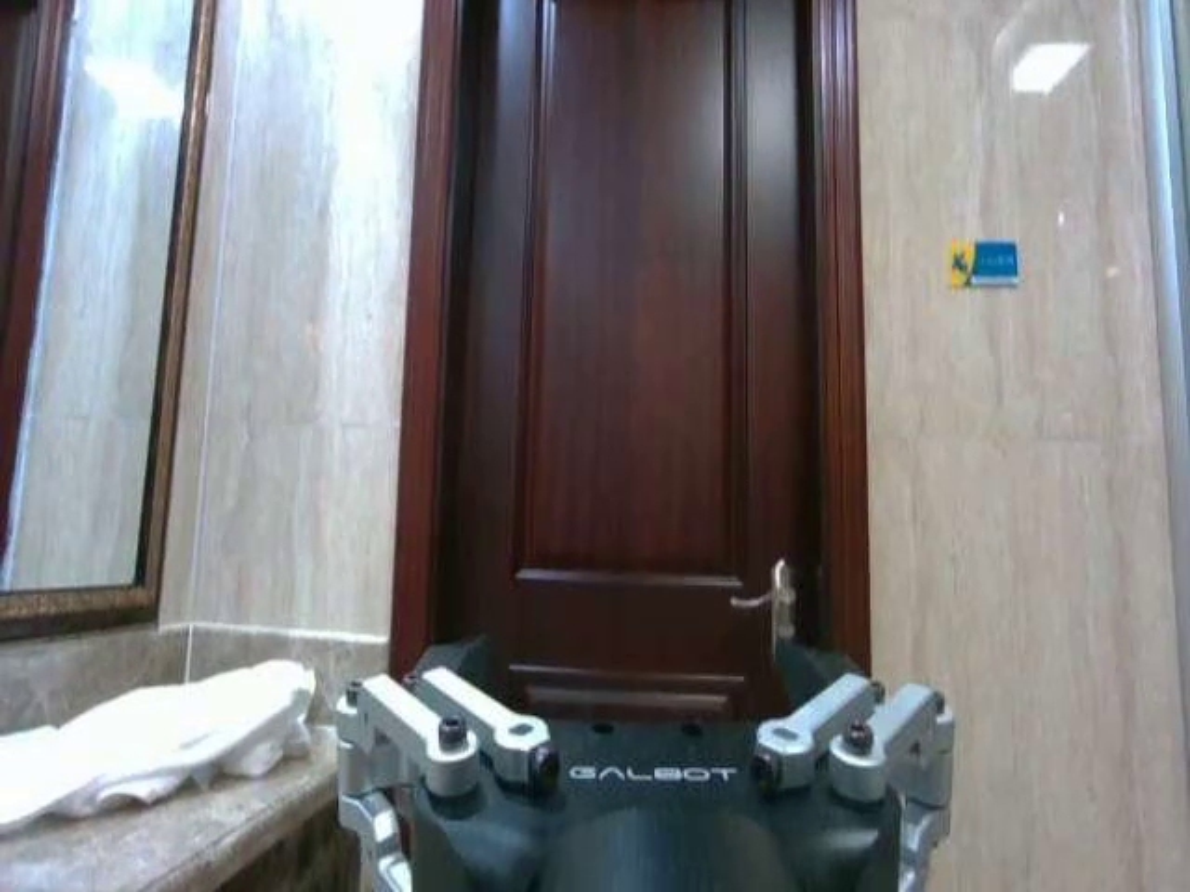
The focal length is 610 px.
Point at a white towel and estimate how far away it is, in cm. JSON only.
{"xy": [134, 747], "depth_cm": 74.2}
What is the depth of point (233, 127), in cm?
123.2
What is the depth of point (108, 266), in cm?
121.4
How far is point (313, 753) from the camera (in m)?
0.951
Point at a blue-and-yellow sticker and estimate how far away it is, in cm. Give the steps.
Pixel: (980, 264)
Endpoints: (951, 264), (1018, 264)
Size in pixels = 1018 - 951 = 67 px
Physical size ~ 11.8 cm
Depth = focal length * physical size / size in pixels = 610 * 11.8 / 67 = 107.4 cm
